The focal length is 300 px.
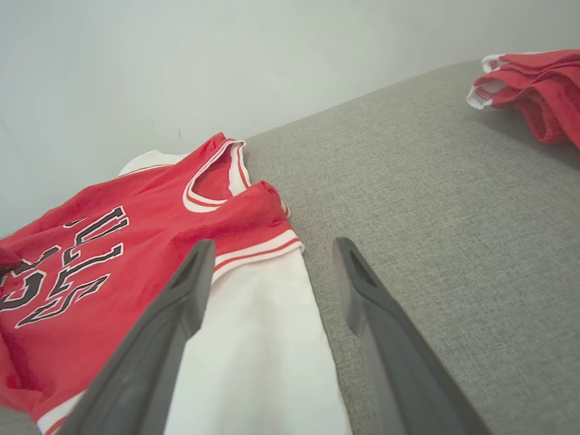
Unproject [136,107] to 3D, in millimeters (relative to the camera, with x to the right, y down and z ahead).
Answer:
(-265, -191, 520)

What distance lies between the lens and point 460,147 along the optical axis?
9.02 inches

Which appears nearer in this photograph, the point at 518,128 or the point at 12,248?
the point at 518,128

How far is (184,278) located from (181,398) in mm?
82

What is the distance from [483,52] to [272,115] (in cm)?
39.6

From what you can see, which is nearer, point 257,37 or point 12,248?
point 12,248

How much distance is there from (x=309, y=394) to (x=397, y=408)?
74 millimetres

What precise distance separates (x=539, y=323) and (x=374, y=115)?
0.252 metres

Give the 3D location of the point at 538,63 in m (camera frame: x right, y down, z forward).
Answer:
(0.169, -0.105, 0.204)

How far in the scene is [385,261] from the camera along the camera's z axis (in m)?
0.166

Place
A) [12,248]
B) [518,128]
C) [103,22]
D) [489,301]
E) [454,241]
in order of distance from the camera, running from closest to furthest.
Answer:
1. [489,301]
2. [454,241]
3. [518,128]
4. [12,248]
5. [103,22]

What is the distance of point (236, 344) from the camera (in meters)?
0.148

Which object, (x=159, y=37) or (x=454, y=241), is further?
(x=159, y=37)

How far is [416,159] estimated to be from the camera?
232 mm

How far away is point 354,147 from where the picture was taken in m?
0.273

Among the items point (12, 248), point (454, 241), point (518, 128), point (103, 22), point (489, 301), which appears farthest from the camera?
point (103, 22)

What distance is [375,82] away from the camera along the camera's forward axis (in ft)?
1.813

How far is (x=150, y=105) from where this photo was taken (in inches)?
20.58

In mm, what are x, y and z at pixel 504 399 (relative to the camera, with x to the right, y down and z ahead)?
(82, 69, 105)

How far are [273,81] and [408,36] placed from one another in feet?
0.790

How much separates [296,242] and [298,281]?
2.7 cm

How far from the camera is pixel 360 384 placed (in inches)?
4.82

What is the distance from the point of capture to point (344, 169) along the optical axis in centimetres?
24.8
